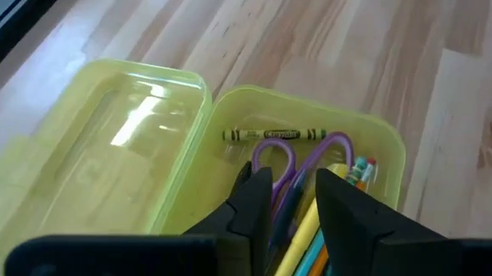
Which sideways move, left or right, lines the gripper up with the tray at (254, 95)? left
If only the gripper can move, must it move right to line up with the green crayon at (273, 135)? No.
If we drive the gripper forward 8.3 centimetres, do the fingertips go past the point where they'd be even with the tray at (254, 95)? No.
